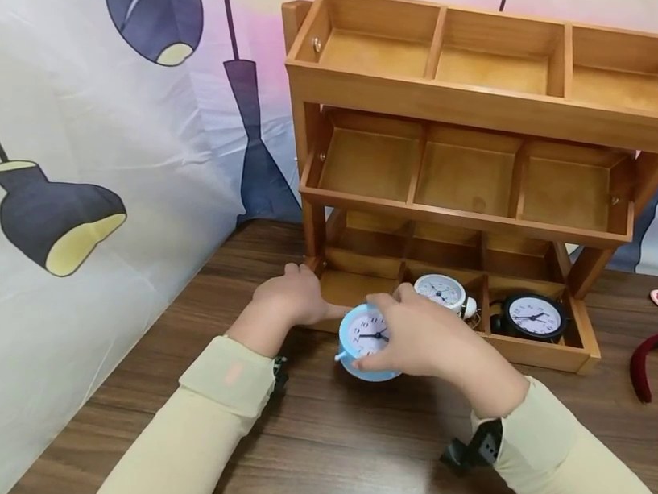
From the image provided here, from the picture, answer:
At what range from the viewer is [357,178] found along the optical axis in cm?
49.0

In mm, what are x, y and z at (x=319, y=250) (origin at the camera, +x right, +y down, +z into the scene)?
(-13, 6, 600)

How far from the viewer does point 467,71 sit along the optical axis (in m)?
0.390

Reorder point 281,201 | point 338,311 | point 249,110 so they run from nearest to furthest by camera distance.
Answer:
point 338,311, point 249,110, point 281,201

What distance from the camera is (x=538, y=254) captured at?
2.085 ft

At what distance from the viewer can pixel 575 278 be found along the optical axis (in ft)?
1.714

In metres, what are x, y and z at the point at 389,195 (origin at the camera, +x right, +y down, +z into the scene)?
(0.077, -0.074, 0.481)

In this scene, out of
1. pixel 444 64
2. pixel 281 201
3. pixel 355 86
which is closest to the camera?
pixel 355 86

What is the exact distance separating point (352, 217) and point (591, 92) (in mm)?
462

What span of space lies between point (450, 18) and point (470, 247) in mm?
432

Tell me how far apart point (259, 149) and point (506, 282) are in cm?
44.5

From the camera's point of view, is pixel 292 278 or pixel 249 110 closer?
pixel 292 278

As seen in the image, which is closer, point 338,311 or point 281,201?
point 338,311

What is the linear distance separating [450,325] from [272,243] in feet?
1.408

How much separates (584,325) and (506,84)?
0.365m

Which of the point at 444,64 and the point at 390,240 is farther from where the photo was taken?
the point at 390,240

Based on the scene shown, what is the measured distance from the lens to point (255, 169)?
2.046 ft

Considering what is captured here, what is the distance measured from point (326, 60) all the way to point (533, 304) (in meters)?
0.450

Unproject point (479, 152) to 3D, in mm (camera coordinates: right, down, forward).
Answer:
(201, -143, 481)

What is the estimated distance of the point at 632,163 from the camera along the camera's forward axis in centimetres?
39.4

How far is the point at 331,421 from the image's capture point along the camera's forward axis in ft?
1.469

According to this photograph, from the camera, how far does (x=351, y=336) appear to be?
0.429 meters

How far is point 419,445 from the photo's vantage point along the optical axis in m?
0.419
